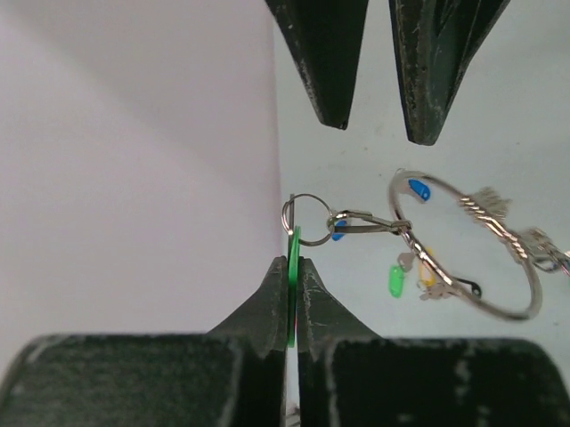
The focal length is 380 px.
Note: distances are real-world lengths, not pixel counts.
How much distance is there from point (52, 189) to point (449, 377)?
0.66 metres

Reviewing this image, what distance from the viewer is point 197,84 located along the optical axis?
0.68 meters

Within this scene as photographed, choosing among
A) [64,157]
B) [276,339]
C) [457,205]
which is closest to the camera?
[276,339]

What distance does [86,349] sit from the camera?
35 millimetres

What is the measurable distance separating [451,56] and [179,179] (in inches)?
24.00

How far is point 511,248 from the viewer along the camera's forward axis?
0.39 metres

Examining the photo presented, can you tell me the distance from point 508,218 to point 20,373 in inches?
17.29

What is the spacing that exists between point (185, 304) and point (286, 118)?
391mm

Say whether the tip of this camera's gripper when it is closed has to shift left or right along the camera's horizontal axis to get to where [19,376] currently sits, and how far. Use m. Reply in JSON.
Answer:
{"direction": "left", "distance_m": 0.027}

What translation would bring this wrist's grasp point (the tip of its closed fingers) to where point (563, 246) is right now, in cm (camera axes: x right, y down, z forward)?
(25.9, 1.2, 20.0)

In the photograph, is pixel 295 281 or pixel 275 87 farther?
pixel 275 87

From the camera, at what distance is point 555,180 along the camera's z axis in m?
0.35

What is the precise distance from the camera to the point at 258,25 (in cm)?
72.7

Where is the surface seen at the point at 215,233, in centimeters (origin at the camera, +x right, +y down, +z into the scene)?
(-12.7, 3.7, 71.7)

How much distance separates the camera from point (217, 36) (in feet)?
2.26

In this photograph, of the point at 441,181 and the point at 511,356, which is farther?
the point at 441,181

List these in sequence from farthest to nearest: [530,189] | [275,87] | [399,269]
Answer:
[275,87] > [399,269] > [530,189]

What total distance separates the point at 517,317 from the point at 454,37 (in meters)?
0.38

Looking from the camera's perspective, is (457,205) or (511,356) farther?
(457,205)

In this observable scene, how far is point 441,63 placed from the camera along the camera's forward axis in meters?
0.11

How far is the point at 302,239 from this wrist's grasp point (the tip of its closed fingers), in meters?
0.58

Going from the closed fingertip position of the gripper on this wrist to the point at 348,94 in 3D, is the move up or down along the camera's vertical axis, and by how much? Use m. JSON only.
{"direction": "up", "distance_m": 0.065}

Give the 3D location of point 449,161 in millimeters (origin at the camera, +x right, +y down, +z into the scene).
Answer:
(194, -61, 443)

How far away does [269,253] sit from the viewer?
2.560ft

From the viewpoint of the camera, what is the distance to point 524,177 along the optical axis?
14.66 inches

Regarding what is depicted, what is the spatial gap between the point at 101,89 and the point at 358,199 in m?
0.43

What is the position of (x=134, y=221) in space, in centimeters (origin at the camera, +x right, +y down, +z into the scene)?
(-24.8, 1.4, 64.2)
